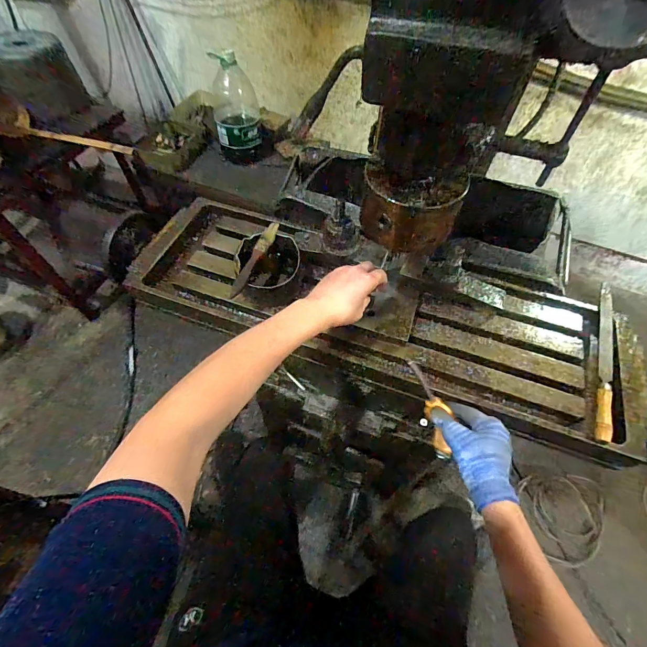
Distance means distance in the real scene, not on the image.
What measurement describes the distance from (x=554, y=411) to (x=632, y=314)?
184.3cm

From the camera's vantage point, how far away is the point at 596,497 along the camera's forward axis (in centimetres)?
115.2

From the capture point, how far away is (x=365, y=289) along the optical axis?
17.40 inches

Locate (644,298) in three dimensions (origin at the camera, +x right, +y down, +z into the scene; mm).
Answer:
(1583, -123, 1716)

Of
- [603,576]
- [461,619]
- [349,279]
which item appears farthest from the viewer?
[603,576]

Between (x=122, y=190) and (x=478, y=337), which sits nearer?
(x=478, y=337)

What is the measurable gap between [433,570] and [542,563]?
290 millimetres

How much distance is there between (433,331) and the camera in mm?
538

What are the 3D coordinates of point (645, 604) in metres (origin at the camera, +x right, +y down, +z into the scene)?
(1.015, 0.888, 1.097)

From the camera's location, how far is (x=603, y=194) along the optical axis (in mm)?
1410

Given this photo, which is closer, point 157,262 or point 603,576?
point 157,262

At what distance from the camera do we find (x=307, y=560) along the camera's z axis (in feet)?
1.93

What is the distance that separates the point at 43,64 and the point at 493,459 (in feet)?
5.44

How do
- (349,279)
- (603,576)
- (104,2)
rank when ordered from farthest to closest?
1. (104,2)
2. (603,576)
3. (349,279)

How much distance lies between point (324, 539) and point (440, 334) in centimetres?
40.2

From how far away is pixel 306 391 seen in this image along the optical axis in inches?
25.36

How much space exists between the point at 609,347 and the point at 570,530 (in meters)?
0.96

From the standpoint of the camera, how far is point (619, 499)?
1.15 m

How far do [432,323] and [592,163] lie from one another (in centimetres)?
132.1

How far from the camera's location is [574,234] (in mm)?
1595

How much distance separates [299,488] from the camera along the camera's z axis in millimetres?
628

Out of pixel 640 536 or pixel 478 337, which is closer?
pixel 478 337

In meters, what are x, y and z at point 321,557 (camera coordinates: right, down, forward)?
(-0.004, 0.396, 0.588)
